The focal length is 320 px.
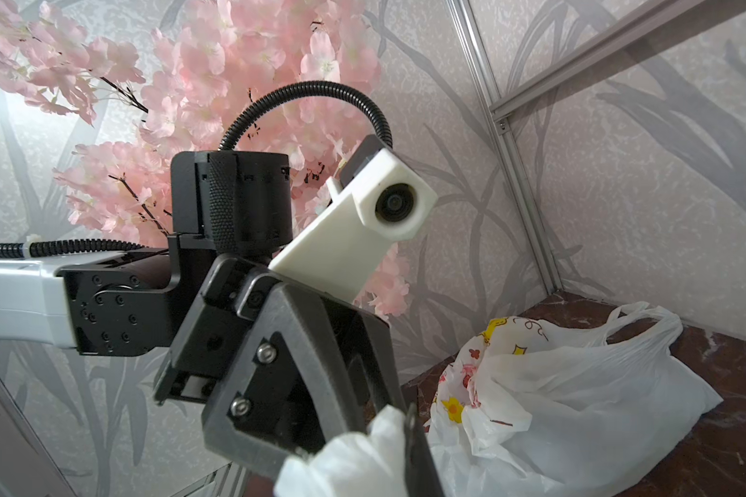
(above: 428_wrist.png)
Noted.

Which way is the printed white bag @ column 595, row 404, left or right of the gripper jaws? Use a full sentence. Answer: To center on the printed white bag @ column 595, row 404, the arm must translate right.
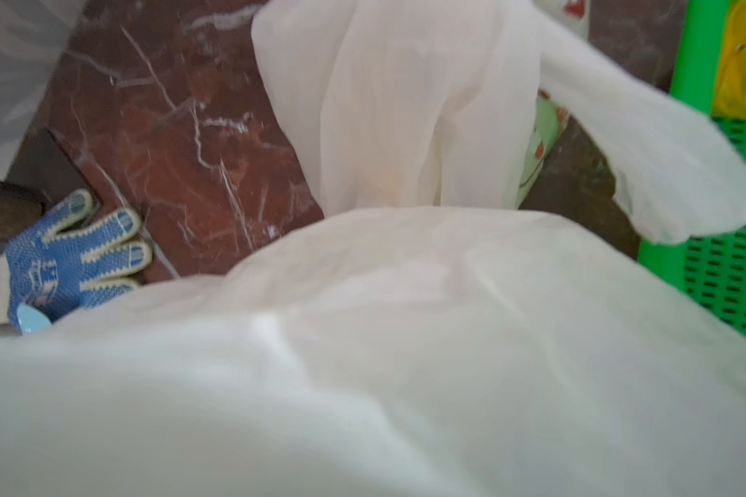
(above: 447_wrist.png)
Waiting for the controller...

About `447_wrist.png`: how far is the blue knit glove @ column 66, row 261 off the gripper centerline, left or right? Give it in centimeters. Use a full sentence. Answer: The TCP must translate sideways to align with the blue knit glove @ column 66, row 261, by 34.9 cm left.
